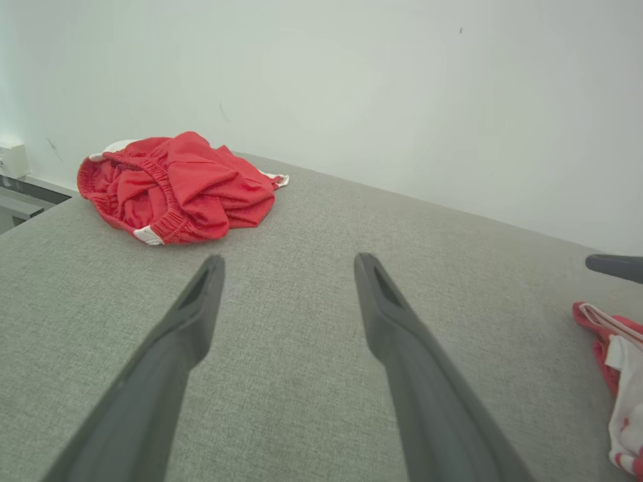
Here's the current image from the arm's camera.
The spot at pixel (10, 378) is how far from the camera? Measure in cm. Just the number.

16.5

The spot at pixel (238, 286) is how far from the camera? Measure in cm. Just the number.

25.2

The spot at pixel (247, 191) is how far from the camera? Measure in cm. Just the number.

32.1

